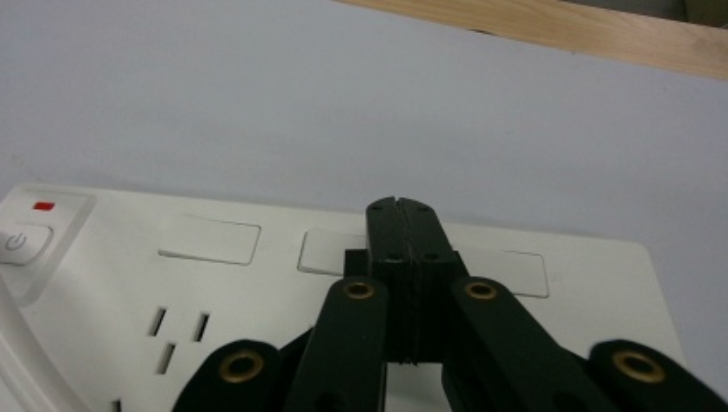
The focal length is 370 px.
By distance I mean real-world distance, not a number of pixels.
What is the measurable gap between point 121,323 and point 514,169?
0.154 meters

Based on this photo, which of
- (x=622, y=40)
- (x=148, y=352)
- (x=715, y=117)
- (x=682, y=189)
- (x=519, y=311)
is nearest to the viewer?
(x=519, y=311)

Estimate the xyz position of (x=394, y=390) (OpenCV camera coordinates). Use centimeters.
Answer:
(0.6, 3.8, 7.6)

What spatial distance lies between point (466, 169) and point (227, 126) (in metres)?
0.113

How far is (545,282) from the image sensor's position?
0.354ft

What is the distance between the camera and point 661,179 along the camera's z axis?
0.525 ft

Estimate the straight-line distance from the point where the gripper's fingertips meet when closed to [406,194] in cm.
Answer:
4.6

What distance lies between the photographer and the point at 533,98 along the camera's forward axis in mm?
189

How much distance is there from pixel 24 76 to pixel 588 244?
277 millimetres

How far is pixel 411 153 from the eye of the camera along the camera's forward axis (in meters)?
0.168

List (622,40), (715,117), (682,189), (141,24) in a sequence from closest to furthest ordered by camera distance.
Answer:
(682,189) → (715,117) → (141,24) → (622,40)

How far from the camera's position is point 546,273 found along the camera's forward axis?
0.360ft

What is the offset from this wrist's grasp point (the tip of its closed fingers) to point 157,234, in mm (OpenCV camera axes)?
(-74, 2, 4)

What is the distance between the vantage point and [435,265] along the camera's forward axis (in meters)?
0.077

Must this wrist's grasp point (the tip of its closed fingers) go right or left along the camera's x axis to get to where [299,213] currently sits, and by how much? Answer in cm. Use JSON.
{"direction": "left", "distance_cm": 2.9}

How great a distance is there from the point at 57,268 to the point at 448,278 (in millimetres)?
113

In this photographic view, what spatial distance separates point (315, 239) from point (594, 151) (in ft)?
0.446

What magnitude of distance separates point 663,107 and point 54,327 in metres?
0.262

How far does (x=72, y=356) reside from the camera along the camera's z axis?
97 millimetres

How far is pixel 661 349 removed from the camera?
9.8 cm

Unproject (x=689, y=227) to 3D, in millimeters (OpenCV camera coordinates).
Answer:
(129, 9, 147)

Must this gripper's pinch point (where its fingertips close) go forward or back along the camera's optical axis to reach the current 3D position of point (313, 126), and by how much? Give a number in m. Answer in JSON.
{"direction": "forward", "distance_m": 0.065}

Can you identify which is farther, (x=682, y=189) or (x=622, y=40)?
(x=622, y=40)

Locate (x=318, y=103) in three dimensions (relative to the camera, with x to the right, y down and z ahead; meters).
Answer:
(-0.022, -0.051, 0.186)

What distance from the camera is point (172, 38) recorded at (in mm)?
218

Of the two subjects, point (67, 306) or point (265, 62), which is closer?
point (67, 306)

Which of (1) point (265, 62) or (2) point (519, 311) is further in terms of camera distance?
(1) point (265, 62)
